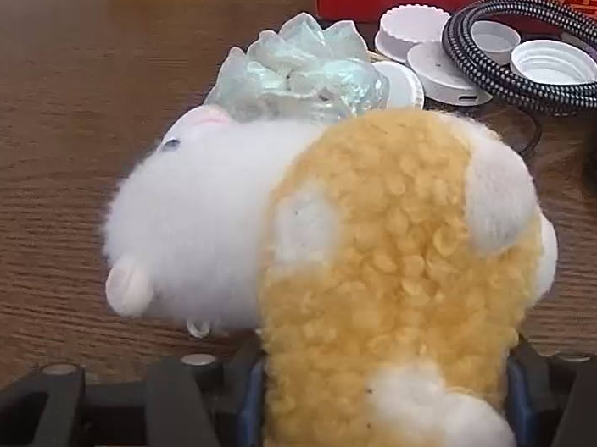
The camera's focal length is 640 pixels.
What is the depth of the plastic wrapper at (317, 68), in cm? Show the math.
Real size ~ 5.3 cm
Edges: (222, 65), (375, 70)
Apparent size = sqrt((375 - 222)**2 + (70 - 65)**2) = 153 px
Depth = focal length * real size / apparent size = 640 * 5.3 / 153 = 22.2 cm
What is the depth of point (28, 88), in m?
0.282
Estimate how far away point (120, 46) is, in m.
0.312
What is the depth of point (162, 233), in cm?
13.3
